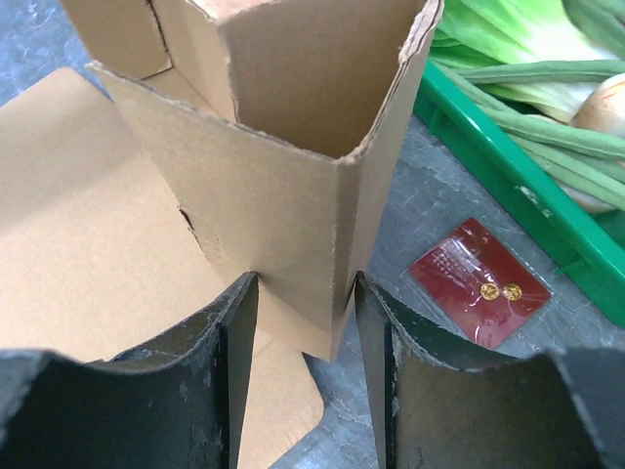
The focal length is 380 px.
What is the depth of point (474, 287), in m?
0.24
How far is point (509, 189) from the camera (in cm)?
23.7
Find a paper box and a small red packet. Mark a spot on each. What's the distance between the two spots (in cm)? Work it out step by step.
Paper box: at (307, 160), depth ≈ 7.7 cm
Small red packet: at (476, 280), depth ≈ 24.6 cm
Difference across the image ≈ 11.7 cm
Depth difference = 24.6 − 7.7 = 16.9 cm
Distance = √(difference across the image² + depth difference²) = √(11.7² + 16.9²) = 20.6 cm
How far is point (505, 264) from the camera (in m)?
0.25
